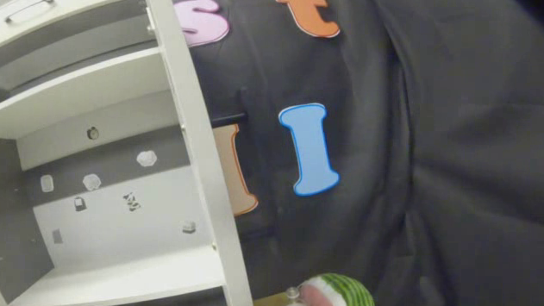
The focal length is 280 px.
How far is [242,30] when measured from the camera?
2.649 ft

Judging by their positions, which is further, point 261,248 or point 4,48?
point 261,248

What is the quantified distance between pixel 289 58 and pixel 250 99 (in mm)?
202

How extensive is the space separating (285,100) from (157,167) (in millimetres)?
431

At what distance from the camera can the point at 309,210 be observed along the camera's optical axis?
84.9 centimetres

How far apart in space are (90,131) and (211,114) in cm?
34.2

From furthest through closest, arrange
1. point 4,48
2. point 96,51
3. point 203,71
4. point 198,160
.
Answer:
1. point 203,71
2. point 96,51
3. point 4,48
4. point 198,160

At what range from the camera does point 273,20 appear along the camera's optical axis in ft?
2.675

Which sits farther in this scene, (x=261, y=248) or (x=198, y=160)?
(x=261, y=248)

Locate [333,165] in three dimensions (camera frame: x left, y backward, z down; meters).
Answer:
(-0.192, -0.854, 0.036)

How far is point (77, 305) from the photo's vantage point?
13.20 inches

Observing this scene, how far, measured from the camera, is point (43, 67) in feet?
1.680

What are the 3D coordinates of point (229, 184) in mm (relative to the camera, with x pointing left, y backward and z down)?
(123, -794, 105)

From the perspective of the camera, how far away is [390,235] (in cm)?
93.7

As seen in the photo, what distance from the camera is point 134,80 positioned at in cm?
50.2

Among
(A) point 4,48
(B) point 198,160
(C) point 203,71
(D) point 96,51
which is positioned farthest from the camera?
(C) point 203,71

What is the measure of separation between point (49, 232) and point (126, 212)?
0.252 metres

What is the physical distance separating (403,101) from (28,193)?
121.1cm

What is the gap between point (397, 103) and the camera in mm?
880

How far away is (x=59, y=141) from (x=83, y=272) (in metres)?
0.399

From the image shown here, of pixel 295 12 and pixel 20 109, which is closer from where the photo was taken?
pixel 20 109

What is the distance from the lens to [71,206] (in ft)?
1.871

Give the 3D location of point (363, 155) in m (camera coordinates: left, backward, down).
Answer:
(-0.297, -0.867, -0.003)
